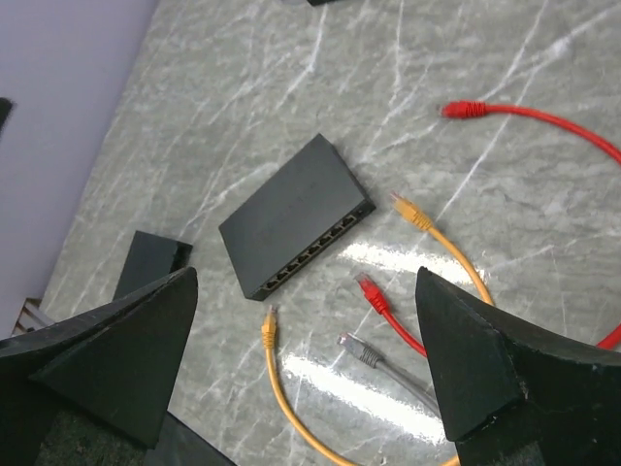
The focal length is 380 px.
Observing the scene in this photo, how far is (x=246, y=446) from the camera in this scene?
36.8 centimetres

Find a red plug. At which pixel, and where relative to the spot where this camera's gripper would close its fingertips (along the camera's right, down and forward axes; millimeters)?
[371,292], offset (51, 34, 179)

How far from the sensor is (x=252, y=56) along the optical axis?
1.768 ft

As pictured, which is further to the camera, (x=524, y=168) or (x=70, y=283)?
(x=70, y=283)

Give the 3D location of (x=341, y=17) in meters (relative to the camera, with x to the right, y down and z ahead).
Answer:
(0.028, -0.260, 0.462)

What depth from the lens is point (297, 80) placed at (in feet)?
1.554

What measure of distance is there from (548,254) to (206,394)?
1.177 feet

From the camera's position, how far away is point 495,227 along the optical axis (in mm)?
299

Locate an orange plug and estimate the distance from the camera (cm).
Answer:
[270,331], 37.6 cm

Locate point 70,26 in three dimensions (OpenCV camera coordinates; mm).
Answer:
(-458, -378, 699)

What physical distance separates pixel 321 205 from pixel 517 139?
17.7 cm

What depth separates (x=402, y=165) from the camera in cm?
36.0

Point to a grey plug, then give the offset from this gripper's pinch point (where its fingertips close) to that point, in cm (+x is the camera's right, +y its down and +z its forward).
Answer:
[358,348], offset (4.0, 8.1, 17.7)

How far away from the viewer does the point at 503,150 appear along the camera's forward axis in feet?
1.025

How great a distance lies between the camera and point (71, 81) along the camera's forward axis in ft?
2.340

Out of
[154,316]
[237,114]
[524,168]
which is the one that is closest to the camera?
[154,316]

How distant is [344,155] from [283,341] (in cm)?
19.9

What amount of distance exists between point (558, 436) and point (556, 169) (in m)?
0.277

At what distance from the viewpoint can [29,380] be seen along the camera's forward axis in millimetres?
65
